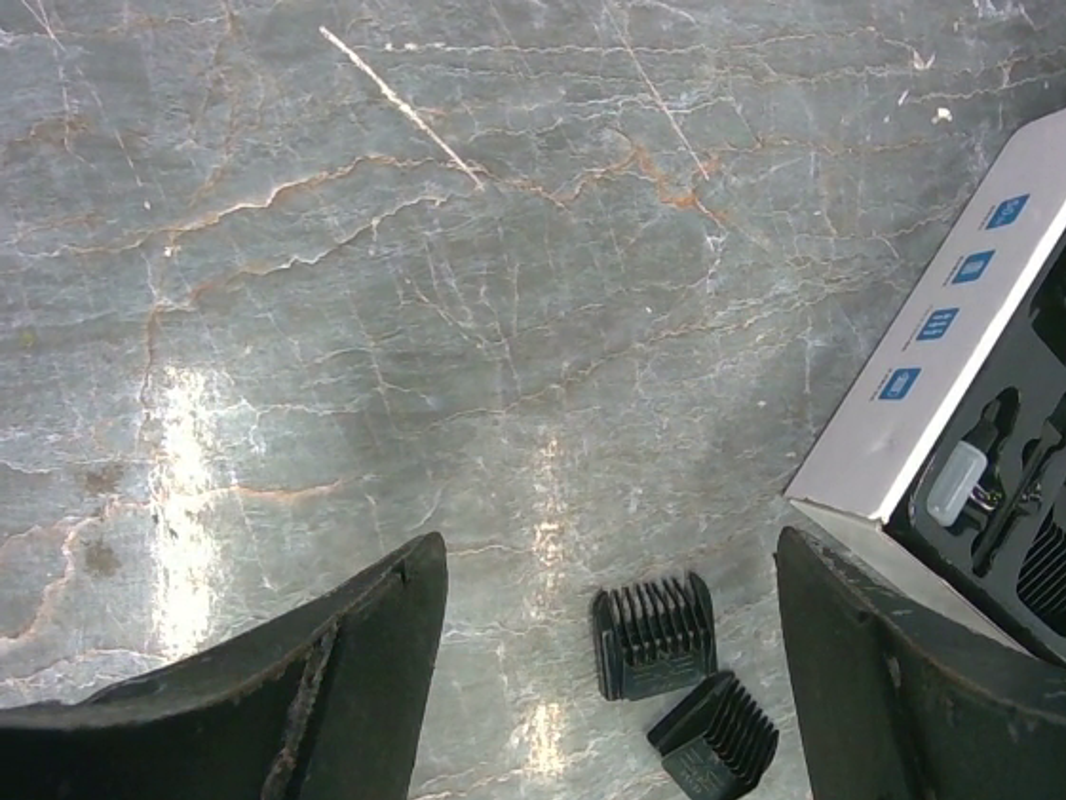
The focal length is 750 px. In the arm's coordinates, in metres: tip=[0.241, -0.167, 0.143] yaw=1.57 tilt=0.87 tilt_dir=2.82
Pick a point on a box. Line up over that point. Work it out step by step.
Box: at (994, 261)
Going straight down, the gripper lands at: (487, 487)
Offset right in the picture ≈ 0.192 m
Offset up in the picture ≈ 0.086 m
Picture right, in the arm's axes = (cos(yaw), sin(yaw)) = (cos(1.57), sin(1.57)) = (0.001, 1.000)
Picture up, in the arm's axes = (-sin(yaw), cos(yaw)) = (-1.000, 0.001)
Move = offset right · picture right + offset up · picture up = 0.192 · (0.001, 1.000) + 0.086 · (-1.000, 0.001) = (-0.086, 0.192) m
Target = tip + move = (0.241, -0.167) + (-0.086, 0.192) = (0.155, 0.025) m
Length of the move = √((-0.086)² + 0.192²) = 0.210 m
Lined up already (within 0.02 m)? 0.210 ≥ 0.02, so no
